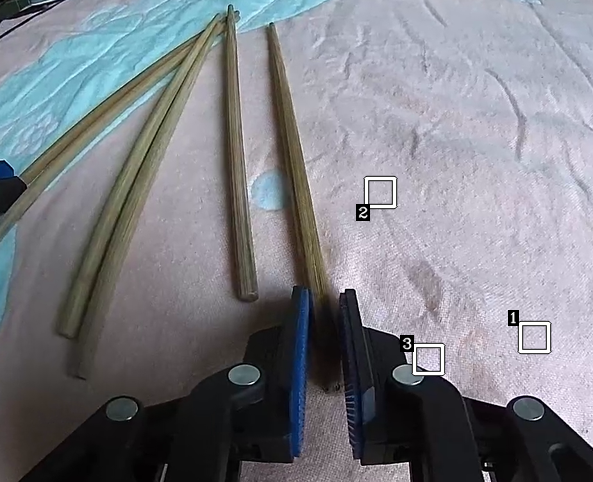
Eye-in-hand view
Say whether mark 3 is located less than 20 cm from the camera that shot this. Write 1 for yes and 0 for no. 1
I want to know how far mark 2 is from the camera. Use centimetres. 16
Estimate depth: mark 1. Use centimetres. 12
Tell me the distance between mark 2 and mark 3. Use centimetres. 7
